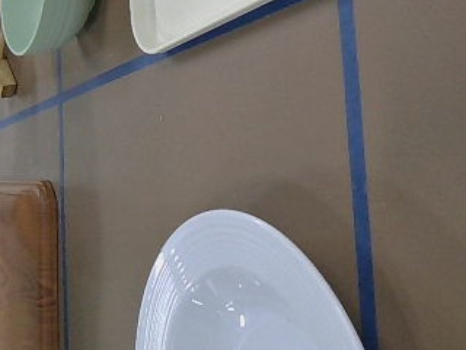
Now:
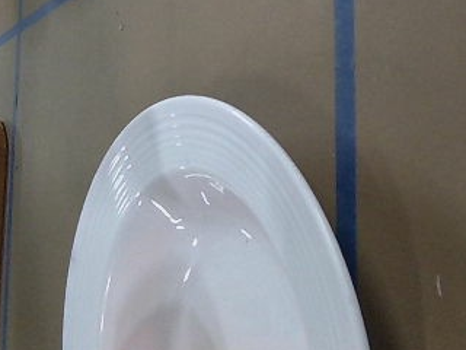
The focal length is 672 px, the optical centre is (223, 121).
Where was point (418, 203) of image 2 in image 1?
[423, 306]
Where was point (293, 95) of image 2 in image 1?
[318, 204]
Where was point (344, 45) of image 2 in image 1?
[358, 171]
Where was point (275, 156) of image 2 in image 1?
[311, 275]
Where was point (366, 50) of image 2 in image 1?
[376, 178]
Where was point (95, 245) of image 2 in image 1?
[157, 318]
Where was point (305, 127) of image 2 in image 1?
[330, 232]
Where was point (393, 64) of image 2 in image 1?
[398, 194]
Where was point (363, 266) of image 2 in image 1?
[383, 349]
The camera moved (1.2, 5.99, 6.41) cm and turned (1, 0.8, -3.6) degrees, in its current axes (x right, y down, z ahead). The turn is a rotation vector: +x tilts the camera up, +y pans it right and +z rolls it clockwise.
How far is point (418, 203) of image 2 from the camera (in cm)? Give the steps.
Same point in image 1: (423, 306)
Lens distortion: small
Corrected for the turn = (423, 306) rotated by (-1, -0.8, 3.6) degrees = (401, 330)
Parallax in y = 330 - 203 = 127 px
Pixels from centre = 330 - 121 = 209 px
Depth = (focal length × move down - pixels from centre × move ahead) / parallax = (672 × 5.99 - 209 × 6.41) / 127 = (4025.28 - 1339.69) / 127 = 2685.59 / 127 = 21.1 cm
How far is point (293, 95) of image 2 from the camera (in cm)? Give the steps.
Same point in image 1: (318, 204)
Lens distortion: small
Corrected for the turn = (318, 204) rotated by (-1, -0.8, 3.6) degrees = (303, 221)
Parallax in y = 221 - 95 = 126 px
Pixels from centre = 221 - 121 = 100 px
Depth = (focal length × move down - pixels from centre × move ahead) / parallax = (672 × 5.99 - 100 × 6.41) / 126 = (4025.28 - 641) / 126 = 3384.28 / 126 = 26.9 cm
